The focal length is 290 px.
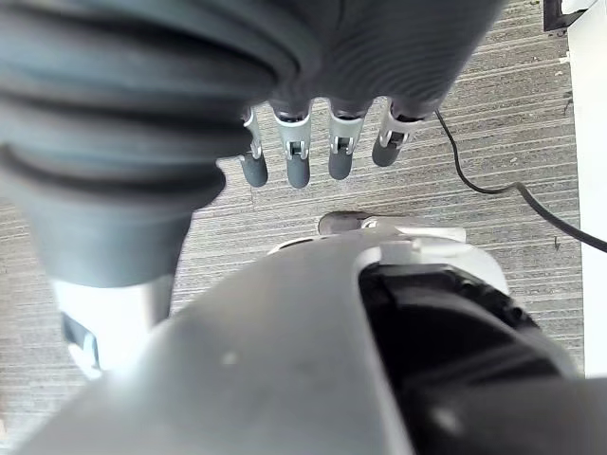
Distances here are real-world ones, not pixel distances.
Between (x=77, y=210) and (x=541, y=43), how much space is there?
79.1cm

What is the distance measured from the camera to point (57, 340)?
77.2cm

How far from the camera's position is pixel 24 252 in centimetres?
77.1

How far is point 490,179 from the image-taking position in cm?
57.4

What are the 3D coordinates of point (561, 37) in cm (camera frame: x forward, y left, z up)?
(52.4, -50.2, 38.2)

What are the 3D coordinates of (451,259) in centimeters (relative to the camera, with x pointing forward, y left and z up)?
(9.0, -4.9, -0.6)

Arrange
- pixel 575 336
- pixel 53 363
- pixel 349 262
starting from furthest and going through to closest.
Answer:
1. pixel 53 363
2. pixel 575 336
3. pixel 349 262

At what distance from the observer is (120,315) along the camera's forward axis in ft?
0.254

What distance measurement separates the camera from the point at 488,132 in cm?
56.9

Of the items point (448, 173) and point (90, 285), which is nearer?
point (90, 285)

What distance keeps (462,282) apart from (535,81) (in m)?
0.712

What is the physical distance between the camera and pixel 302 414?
36 mm

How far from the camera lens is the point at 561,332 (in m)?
0.569

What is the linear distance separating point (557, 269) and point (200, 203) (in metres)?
0.738

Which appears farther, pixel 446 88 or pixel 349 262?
pixel 446 88

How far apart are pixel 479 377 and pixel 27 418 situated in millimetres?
1237

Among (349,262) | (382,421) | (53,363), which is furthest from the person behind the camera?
(53,363)

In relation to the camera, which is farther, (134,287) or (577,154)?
(577,154)

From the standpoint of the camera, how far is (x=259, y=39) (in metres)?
0.045

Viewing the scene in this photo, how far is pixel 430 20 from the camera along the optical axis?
0.064 meters

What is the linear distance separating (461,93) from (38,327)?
1.191 metres

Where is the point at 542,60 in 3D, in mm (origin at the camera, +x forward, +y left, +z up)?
(537, -470, 342)

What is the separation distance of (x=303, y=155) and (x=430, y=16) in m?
0.112
